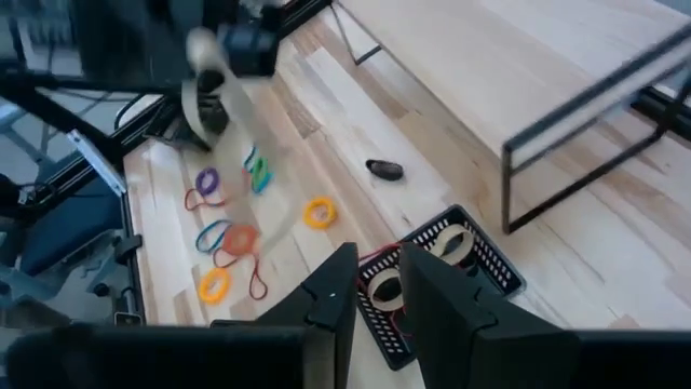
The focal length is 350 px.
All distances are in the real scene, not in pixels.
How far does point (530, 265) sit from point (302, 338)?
41.1cm

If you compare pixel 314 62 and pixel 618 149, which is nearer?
pixel 618 149

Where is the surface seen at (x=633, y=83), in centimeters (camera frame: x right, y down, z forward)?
(21.5, -8.4, 26.0)

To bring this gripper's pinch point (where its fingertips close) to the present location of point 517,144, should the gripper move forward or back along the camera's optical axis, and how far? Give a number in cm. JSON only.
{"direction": "forward", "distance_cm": 15.3}

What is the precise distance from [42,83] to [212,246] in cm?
43.1

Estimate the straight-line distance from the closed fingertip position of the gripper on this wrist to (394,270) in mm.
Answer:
300

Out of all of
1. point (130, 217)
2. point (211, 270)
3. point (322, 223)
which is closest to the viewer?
point (322, 223)

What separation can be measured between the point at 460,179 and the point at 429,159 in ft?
0.180

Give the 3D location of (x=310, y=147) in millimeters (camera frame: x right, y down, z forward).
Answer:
(-60, -81, 585)

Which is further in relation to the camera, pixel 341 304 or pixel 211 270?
pixel 211 270

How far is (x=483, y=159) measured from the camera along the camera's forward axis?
1.519 feet

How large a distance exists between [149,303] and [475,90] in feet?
1.849

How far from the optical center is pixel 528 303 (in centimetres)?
37.0

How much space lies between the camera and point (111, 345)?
0.114 ft

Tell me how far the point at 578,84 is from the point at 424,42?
0.163 meters

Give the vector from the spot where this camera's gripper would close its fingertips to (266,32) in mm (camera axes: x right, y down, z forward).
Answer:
(-69, -137, 144)

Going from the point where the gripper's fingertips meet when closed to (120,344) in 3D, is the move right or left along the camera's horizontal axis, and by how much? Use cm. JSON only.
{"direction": "left", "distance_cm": 3.3}

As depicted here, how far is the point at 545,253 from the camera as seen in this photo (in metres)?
0.385

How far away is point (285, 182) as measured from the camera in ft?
1.868

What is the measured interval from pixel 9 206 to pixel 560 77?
40.44 inches

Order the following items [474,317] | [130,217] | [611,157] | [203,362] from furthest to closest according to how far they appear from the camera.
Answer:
[130,217], [611,157], [474,317], [203,362]

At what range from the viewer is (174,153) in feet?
2.335

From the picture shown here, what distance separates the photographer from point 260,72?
267mm

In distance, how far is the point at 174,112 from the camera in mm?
747

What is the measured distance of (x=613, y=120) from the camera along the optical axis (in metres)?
0.423

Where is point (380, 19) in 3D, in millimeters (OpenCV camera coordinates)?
(43, -222, 439)

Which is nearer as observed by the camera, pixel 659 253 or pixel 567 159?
pixel 659 253
